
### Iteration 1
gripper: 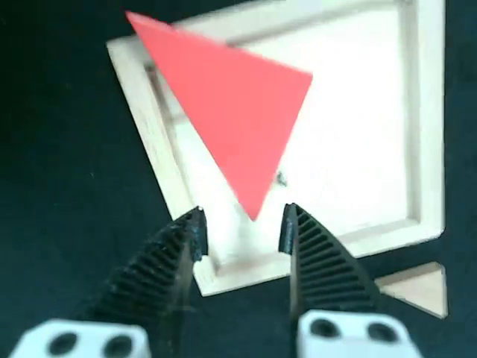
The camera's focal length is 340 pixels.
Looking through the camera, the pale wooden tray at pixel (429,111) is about 0.154 m away.
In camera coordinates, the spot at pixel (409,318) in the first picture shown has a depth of 0.203 m.

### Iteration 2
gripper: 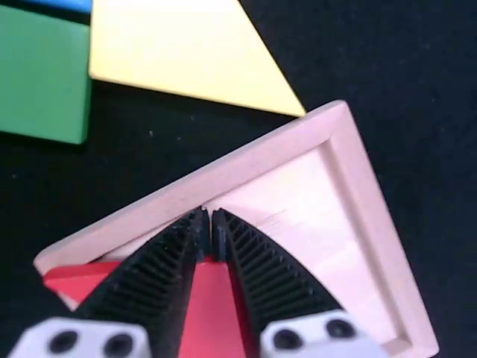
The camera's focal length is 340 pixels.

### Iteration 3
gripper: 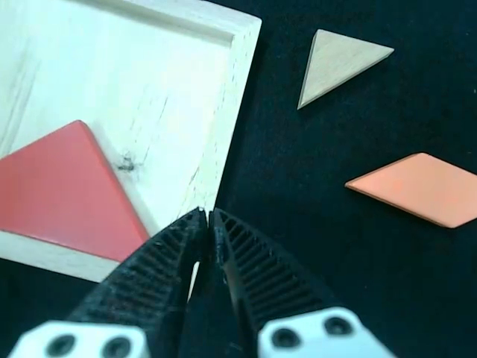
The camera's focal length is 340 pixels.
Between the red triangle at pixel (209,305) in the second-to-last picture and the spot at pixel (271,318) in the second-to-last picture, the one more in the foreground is the spot at pixel (271,318) in the second-to-last picture.
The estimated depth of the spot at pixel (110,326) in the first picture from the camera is 0.076 m.
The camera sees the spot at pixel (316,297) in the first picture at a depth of 0.088 m.
